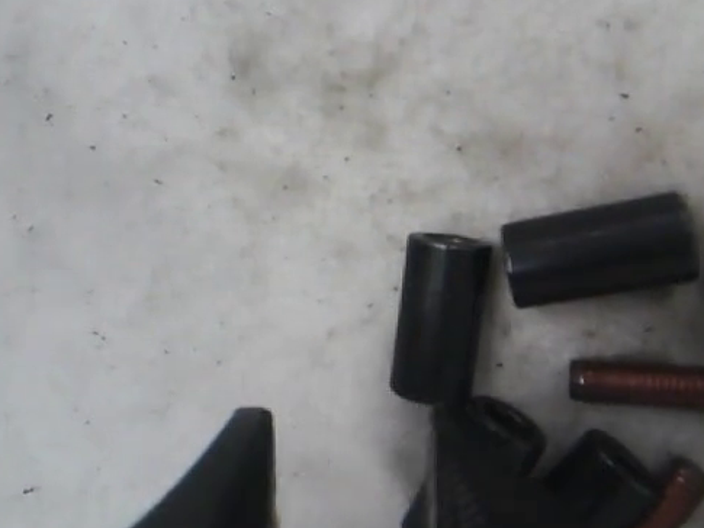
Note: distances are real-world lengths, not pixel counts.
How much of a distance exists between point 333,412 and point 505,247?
5.9 centimetres

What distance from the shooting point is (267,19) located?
6.19 inches

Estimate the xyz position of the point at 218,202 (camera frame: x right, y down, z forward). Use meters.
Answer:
(-0.031, -0.014, 0.166)

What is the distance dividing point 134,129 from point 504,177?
0.285 feet

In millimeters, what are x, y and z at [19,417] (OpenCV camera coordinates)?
(-87, 40, 189)

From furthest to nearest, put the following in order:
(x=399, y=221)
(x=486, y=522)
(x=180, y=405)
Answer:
(x=180, y=405), (x=399, y=221), (x=486, y=522)

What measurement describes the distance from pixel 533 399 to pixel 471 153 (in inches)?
2.18

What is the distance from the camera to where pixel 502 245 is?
0.459 feet

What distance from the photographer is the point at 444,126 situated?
151mm

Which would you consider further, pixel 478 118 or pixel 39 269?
pixel 39 269

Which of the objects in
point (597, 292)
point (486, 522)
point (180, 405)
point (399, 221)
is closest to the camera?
point (486, 522)

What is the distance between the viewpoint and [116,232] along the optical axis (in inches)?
6.85

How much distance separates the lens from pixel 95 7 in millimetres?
167

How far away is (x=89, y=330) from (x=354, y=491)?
7.7 cm

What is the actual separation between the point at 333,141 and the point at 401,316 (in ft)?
0.138

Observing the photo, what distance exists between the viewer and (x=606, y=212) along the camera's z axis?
0.436 ft

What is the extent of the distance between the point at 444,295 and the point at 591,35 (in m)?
0.059

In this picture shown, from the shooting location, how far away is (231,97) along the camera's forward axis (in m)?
0.162

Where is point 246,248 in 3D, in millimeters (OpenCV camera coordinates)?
(-25, -4, 167)

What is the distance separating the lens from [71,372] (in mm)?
183

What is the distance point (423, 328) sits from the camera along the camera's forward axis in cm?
14.5

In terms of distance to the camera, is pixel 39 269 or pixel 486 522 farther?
pixel 39 269

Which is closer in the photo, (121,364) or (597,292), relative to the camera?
(597,292)
